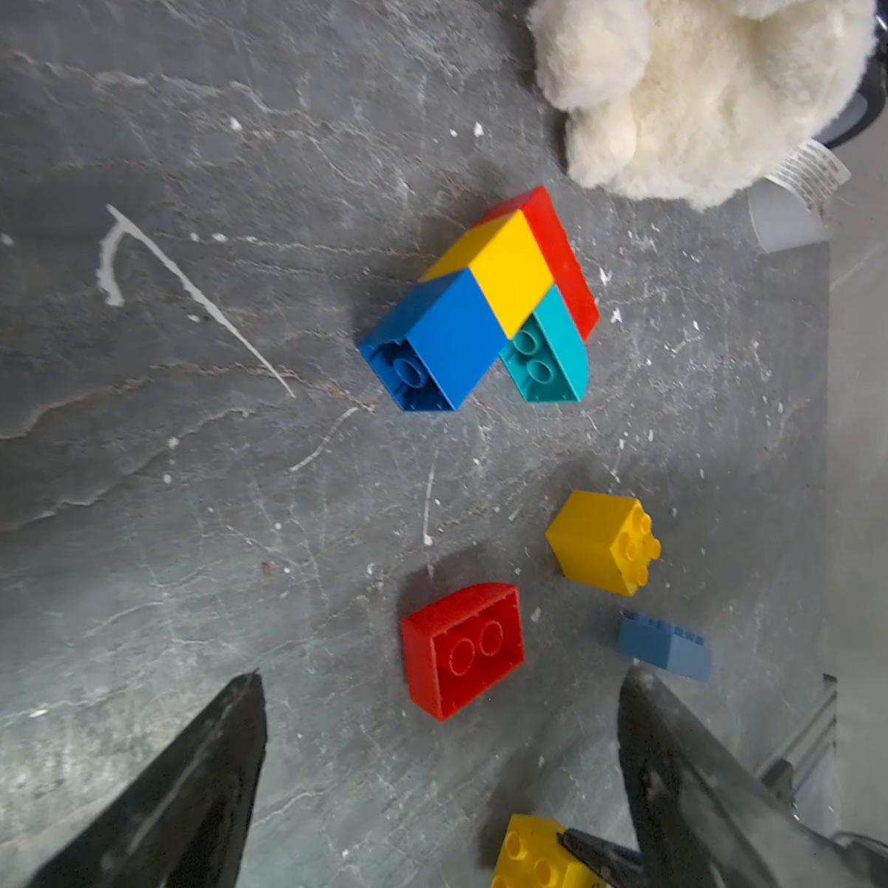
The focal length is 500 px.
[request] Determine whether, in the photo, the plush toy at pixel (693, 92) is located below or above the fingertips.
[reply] Above
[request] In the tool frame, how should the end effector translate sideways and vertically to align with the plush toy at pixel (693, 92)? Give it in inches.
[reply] Right by 4.7 inches / up by 4.5 inches
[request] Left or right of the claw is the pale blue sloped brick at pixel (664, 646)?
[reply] Right
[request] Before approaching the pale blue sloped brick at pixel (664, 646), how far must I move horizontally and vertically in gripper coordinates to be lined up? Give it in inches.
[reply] Right by 5.0 inches / down by 5.7 inches
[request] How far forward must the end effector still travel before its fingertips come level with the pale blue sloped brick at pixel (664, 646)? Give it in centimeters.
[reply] 13.6 centimeters
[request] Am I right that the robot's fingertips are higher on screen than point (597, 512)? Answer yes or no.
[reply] No
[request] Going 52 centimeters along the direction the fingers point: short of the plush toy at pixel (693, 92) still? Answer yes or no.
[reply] No
